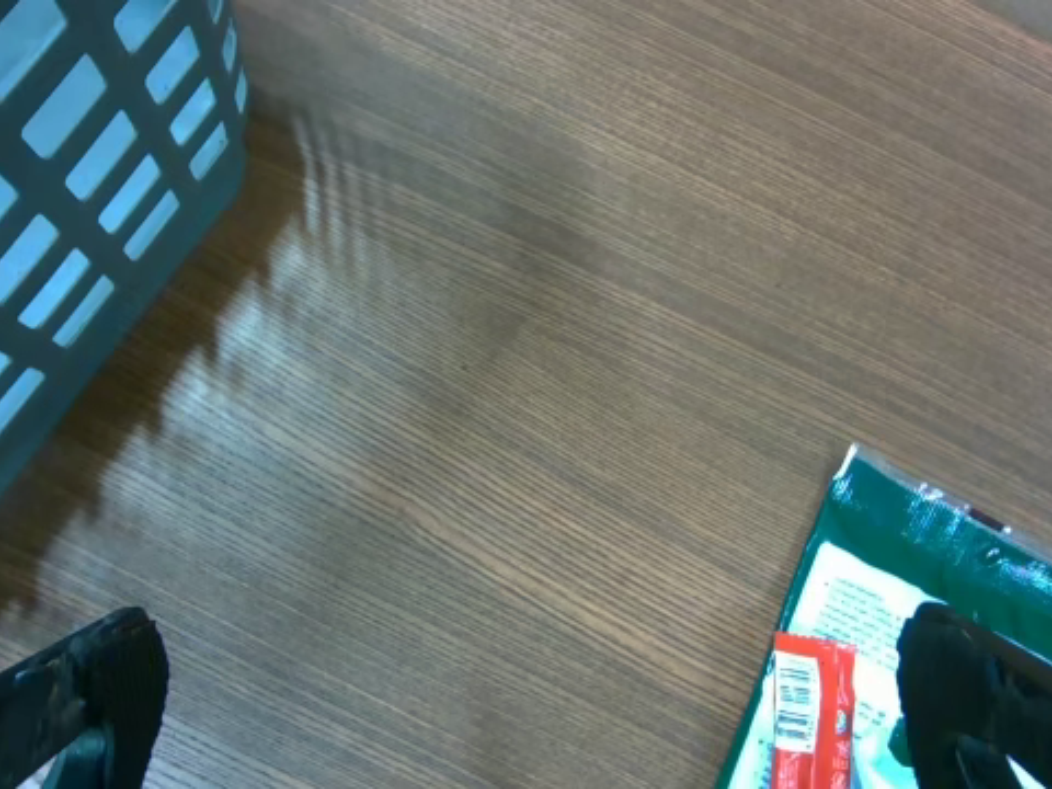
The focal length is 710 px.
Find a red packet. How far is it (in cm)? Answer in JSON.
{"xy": [814, 698], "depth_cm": 27.3}
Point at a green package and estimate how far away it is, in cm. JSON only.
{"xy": [908, 549], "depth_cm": 29.3}
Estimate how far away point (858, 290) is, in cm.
32.7
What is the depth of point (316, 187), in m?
0.313
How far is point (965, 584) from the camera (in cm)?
29.1
